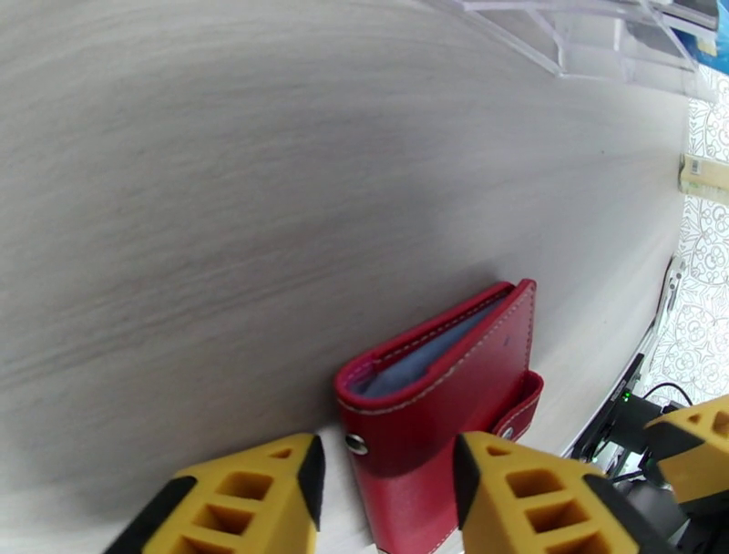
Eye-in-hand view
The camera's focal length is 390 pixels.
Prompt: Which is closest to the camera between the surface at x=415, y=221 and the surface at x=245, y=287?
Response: Looking at the surface at x=415, y=221 and the surface at x=245, y=287, the camera sits closer to the surface at x=245, y=287.

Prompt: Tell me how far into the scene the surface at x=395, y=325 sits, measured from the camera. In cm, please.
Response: The camera sees the surface at x=395, y=325 at a depth of 9.9 centimeters.

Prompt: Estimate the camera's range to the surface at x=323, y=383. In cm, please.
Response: Measured from the camera, the surface at x=323, y=383 is 8.9 centimeters away.

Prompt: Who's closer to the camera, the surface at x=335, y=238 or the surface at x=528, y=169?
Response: Depth-wise, of the surface at x=335, y=238 and the surface at x=528, y=169, the nearer is the surface at x=335, y=238.

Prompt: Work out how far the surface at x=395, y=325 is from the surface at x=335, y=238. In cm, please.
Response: Straight-line distance, the surface at x=395, y=325 to the surface at x=335, y=238: 3.1 centimeters.

